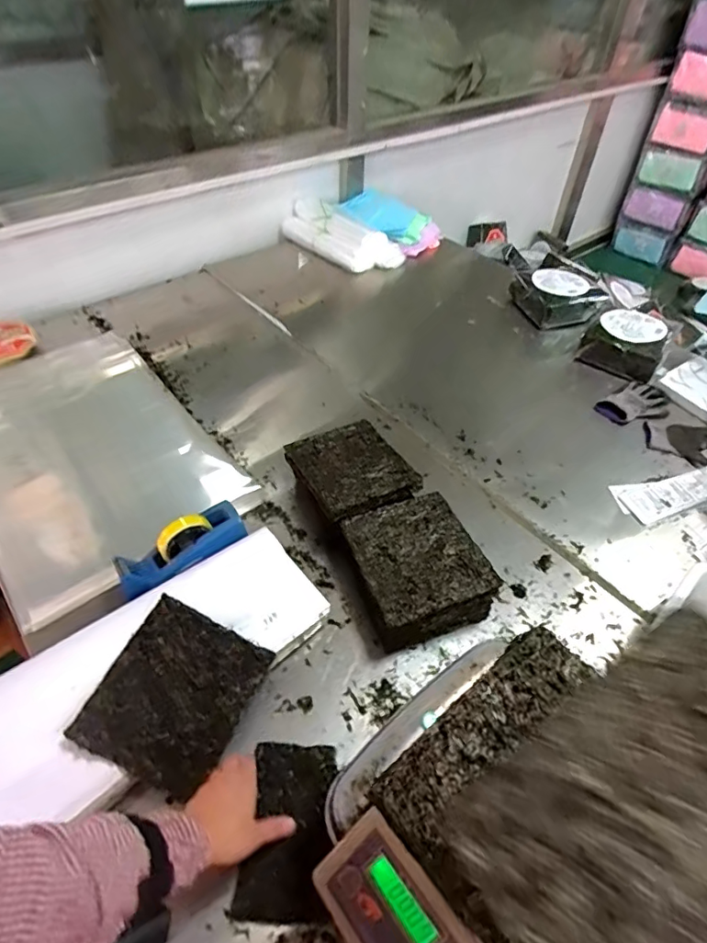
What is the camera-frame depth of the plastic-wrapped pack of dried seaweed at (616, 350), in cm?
126.9
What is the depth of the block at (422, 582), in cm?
81.9
